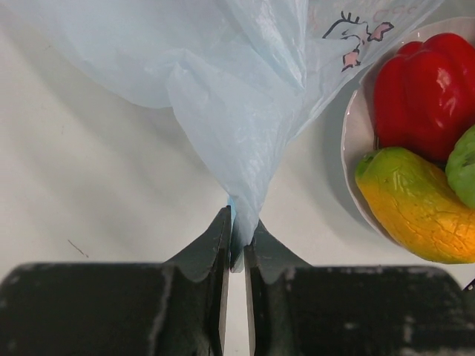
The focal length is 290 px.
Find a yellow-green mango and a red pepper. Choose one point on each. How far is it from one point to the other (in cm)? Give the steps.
Yellow-green mango: pixel (415, 211), depth ≈ 20.0 cm
Red pepper: pixel (427, 93), depth ≈ 19.2 cm
Difference across the image ≈ 8.0 cm
Depth difference = 20.0 − 19.2 = 0.8 cm
Total distance = √(difference across the image² + depth difference²) = √(8.0² + 0.8²) = 8.0 cm
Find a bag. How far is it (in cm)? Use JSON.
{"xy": [223, 89], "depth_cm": 14.7}
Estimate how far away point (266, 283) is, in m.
0.044
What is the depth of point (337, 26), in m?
0.227
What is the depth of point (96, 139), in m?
0.276
